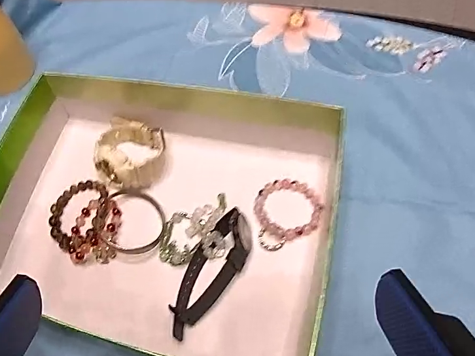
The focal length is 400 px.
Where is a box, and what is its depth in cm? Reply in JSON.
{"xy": [229, 144], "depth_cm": 37.7}
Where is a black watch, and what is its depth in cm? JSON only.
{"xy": [233, 224], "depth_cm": 30.6}
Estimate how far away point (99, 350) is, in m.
0.289
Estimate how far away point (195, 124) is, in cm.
36.5
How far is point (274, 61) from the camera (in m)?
0.434
